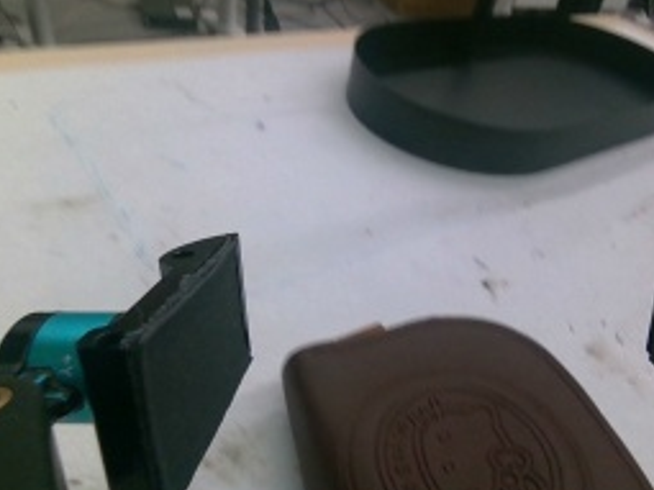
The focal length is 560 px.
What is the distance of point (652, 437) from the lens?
7.14 inches

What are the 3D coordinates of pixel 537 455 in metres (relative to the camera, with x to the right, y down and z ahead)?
(0.056, 0.056, 0.140)

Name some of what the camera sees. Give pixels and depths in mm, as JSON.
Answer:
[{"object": "pouch", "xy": [470, 460], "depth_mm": 138}]

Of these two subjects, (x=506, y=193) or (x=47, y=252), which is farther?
(x=506, y=193)

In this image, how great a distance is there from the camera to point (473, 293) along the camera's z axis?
9.02 inches

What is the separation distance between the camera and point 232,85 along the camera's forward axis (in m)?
0.35

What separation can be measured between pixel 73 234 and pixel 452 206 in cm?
16.9

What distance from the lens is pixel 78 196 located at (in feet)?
0.82

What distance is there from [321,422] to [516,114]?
29.9 cm

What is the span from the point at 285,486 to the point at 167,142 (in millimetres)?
190

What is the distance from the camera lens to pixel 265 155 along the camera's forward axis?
0.961ft

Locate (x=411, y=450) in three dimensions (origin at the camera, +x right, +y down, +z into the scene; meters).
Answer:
(0.022, 0.052, 0.139)

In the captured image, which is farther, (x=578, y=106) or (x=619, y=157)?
(x=578, y=106)

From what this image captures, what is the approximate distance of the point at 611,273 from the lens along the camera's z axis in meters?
0.25

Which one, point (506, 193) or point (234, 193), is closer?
point (234, 193)

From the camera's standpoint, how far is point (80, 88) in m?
0.32

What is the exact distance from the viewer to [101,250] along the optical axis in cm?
22.6

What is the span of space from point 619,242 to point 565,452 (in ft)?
0.55
